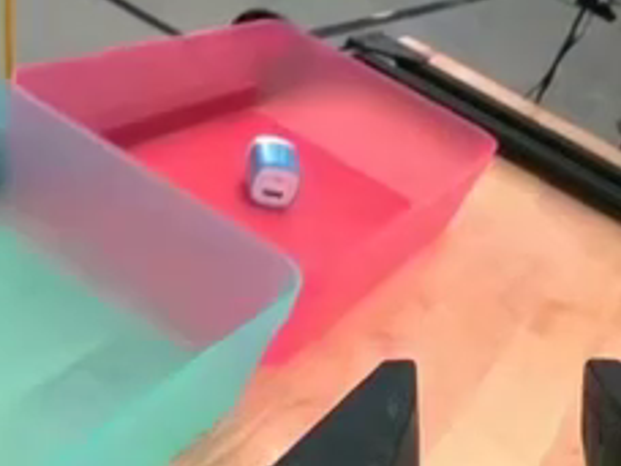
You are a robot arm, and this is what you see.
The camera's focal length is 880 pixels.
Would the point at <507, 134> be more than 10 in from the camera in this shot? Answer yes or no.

Yes.

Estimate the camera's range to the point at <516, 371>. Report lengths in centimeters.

47.9 cm.

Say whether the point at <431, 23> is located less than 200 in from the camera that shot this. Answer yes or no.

Yes.

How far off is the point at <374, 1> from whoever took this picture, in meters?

4.001 m.

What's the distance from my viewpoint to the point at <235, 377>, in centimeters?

36.3 cm.

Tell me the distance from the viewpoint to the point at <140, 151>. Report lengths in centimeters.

54.8 cm.

